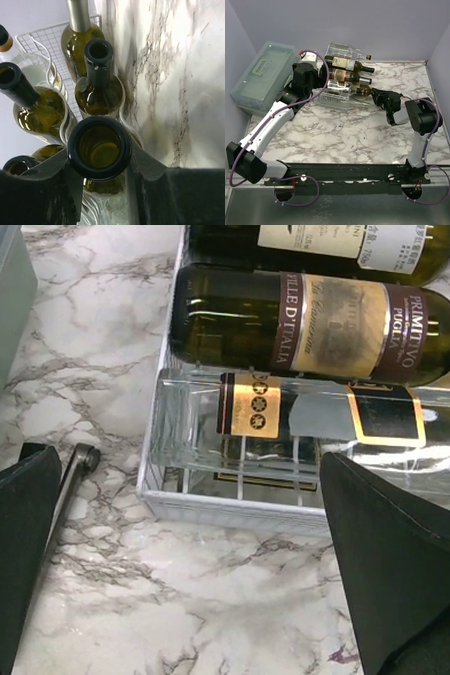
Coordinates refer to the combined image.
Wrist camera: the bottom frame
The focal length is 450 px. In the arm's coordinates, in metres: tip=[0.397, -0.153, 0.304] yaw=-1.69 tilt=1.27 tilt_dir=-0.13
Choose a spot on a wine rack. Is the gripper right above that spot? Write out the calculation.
Wine rack: pixel (218, 503)
Spot straight below the gripper: (187, 546)
Gap right in the image ≈ 0.019 m
Gap up in the image ≈ 0.011 m
Image right, in the arm's axes = (cos(yaw), sin(yaw)) = (cos(-1.69), sin(-1.69)) = (-0.119, -0.993)
Image up, in the arm's axes = (-sin(yaw), cos(yaw)) = (0.993, -0.119)
Move = gap right × image right + gap up × image up = 0.019 × (-0.119, -0.993) + 0.011 × (0.993, -0.119) = (0.009, -0.020) m
New position = tip + move = (0.397, -0.153) + (0.009, -0.020) = (0.406, -0.173) m
Length of the move = √(0.009² + (-0.020)²) = 0.022 m
Lined up (within 0.02 m)? 0.022 ≥ 0.02, so no
